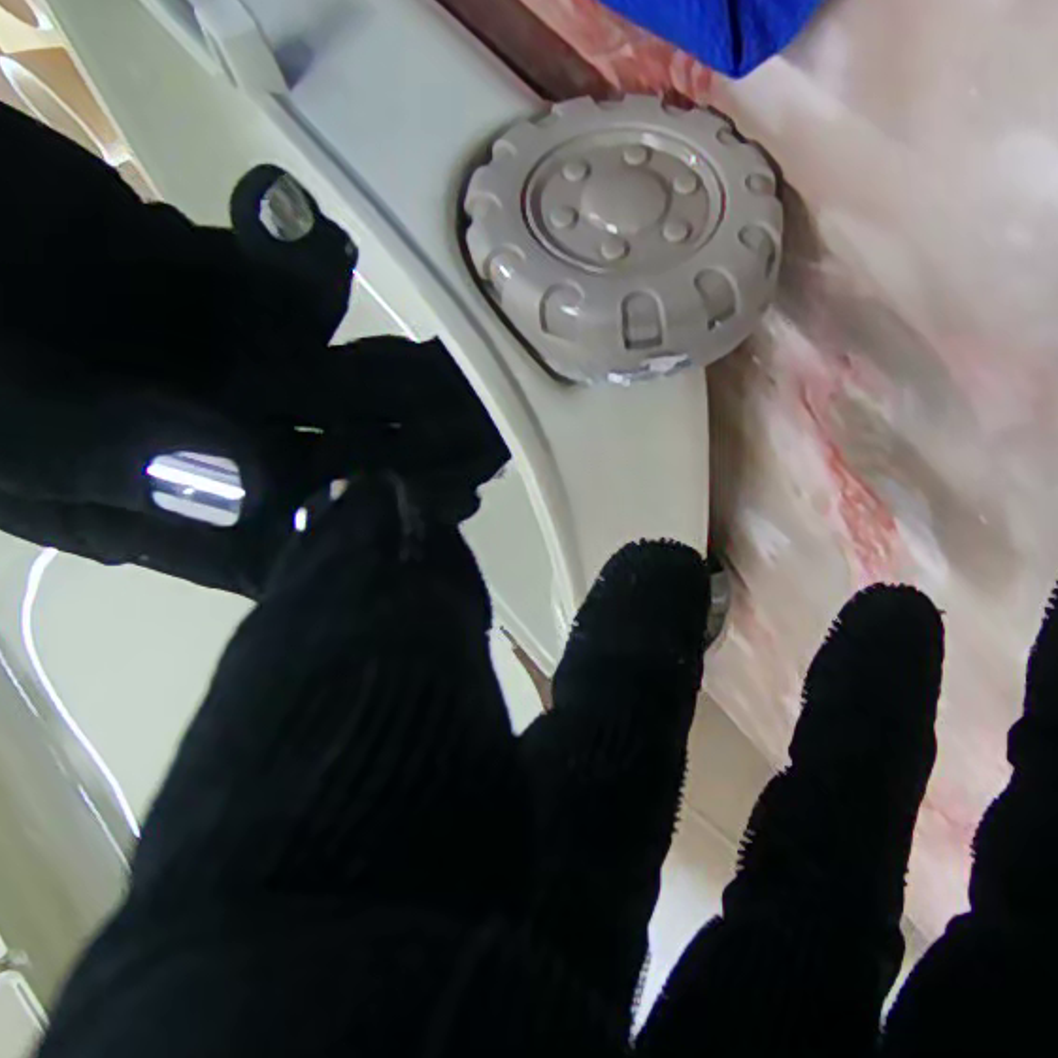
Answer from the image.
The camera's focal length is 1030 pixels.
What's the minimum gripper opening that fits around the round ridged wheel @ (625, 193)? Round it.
5 cm
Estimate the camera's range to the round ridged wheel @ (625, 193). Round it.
18 cm
